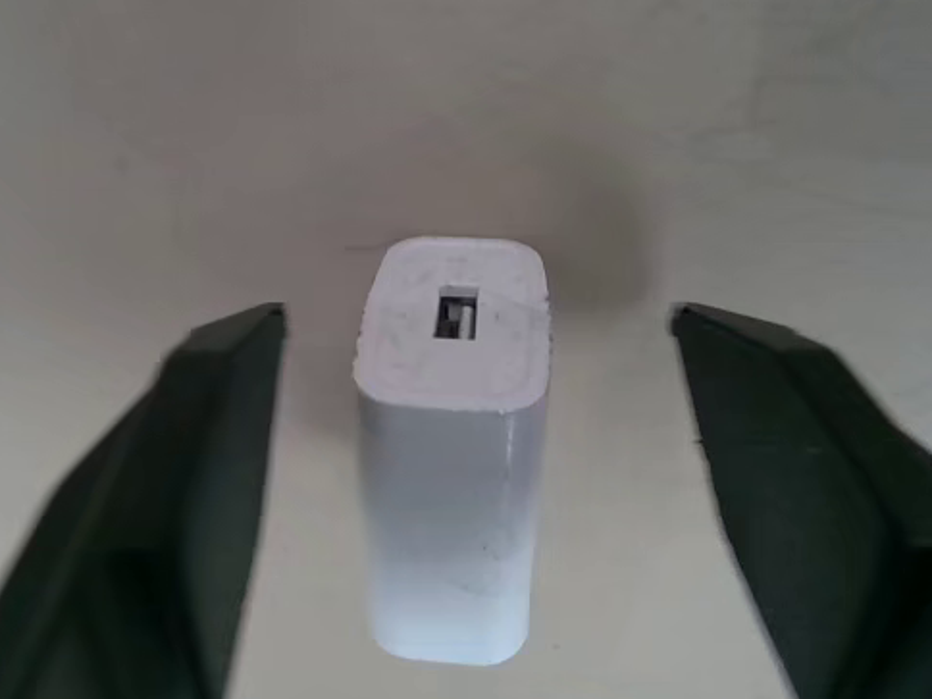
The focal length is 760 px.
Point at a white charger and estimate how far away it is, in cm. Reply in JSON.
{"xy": [453, 441], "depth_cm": 8.9}
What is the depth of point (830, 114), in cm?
9.8
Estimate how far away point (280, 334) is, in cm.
10.8
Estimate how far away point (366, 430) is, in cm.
9.3
